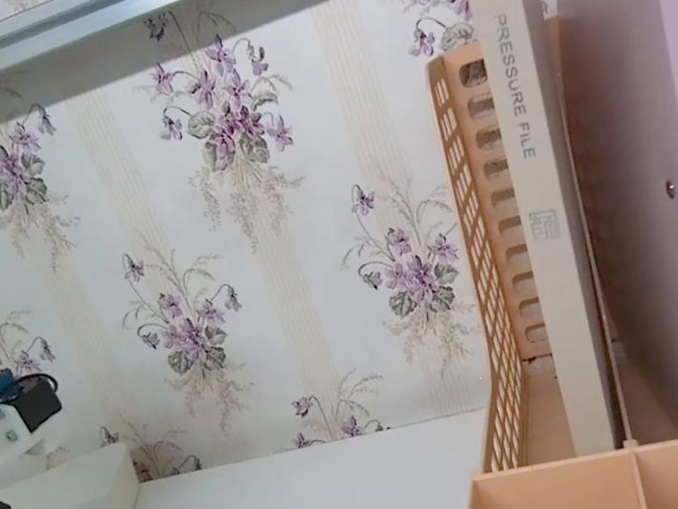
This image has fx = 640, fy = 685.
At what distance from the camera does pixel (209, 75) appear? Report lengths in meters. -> 0.576
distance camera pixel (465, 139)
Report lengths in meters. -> 0.497
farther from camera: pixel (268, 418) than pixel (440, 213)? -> Yes
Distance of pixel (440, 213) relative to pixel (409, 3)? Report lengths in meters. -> 0.156
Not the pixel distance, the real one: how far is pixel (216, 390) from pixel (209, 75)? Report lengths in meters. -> 0.279
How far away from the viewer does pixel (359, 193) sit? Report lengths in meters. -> 0.573
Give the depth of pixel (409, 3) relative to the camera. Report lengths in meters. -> 0.519
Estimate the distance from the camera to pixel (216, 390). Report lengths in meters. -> 0.664
